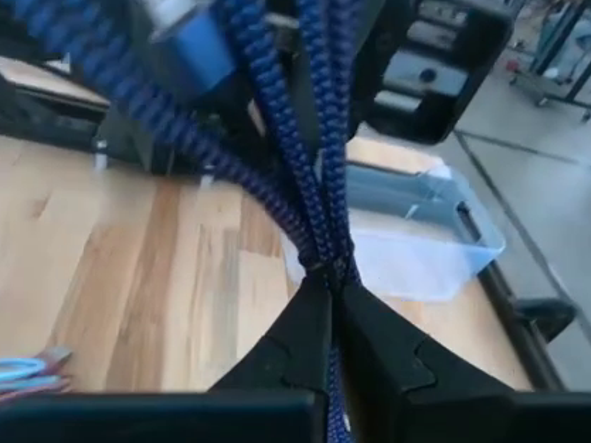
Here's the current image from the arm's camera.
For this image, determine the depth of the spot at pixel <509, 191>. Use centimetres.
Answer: 276.1 centimetres
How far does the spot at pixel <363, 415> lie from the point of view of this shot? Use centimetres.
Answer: 7.9 centimetres
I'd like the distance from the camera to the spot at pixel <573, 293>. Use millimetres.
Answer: 2164 millimetres
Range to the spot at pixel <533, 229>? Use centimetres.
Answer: 251.5 centimetres
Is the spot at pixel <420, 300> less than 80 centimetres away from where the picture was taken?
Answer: yes
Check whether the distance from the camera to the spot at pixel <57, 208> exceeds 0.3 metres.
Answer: yes
